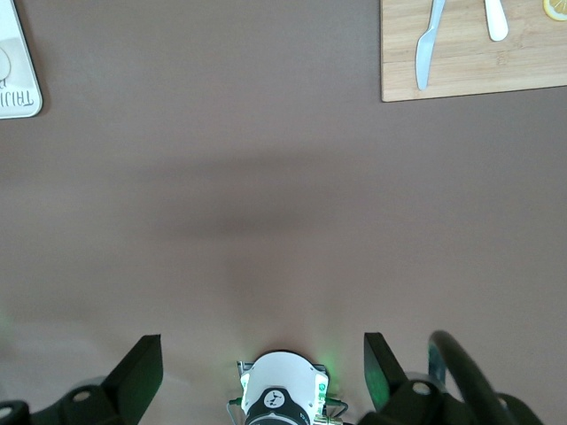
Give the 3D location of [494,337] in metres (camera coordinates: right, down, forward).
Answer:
(0.402, 0.239, 0.654)

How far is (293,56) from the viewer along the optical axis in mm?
524

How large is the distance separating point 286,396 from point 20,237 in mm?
617

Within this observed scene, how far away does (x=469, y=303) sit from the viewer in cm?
63.5

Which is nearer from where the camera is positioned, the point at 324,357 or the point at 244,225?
the point at 244,225

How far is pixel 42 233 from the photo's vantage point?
0.683 m

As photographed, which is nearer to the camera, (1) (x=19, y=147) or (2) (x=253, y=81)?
(2) (x=253, y=81)

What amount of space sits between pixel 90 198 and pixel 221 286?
11.81 inches

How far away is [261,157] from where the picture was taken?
0.583 m

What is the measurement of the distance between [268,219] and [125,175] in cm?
27.3

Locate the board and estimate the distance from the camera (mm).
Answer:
[470,72], 501 mm

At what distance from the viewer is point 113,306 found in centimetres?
72.6

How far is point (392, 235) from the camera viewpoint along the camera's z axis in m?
0.606

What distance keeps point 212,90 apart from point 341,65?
0.209 m

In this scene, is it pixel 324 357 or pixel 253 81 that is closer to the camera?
pixel 253 81

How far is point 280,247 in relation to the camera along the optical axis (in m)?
0.637

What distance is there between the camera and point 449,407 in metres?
0.100

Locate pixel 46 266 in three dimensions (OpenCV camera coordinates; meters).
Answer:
(-0.500, 0.111, 0.710)
